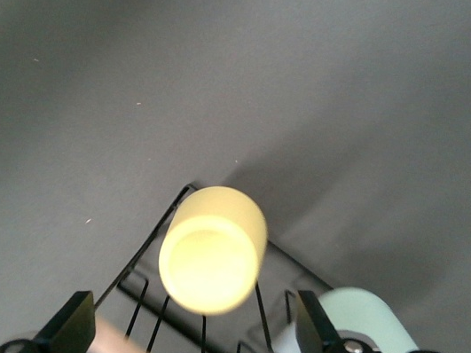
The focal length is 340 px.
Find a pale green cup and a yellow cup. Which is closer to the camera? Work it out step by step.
Pale green cup: pixel (360, 330), depth ≈ 22.8 cm
Yellow cup: pixel (213, 249), depth ≈ 19.0 cm
Depths: 19.0 < 22.8
Closer: yellow cup
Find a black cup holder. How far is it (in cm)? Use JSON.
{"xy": [191, 324], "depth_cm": 36.0}
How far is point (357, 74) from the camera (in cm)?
32.3
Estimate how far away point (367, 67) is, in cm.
32.2
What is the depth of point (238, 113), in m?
0.333
